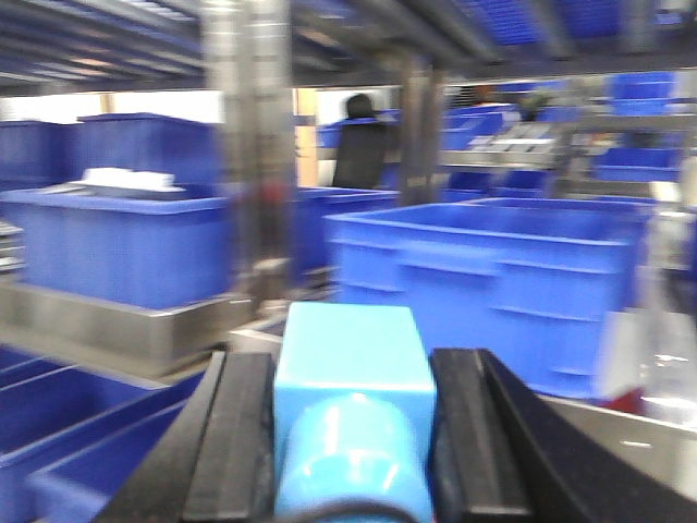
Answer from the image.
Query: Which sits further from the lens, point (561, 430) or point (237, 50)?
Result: point (237, 50)
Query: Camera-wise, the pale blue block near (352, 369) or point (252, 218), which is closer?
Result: pale blue block near (352, 369)
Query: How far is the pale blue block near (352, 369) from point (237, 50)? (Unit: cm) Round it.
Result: 70
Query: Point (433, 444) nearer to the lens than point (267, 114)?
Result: Yes
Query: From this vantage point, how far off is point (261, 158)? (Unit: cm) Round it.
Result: 73
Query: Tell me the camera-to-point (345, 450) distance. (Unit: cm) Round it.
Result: 9
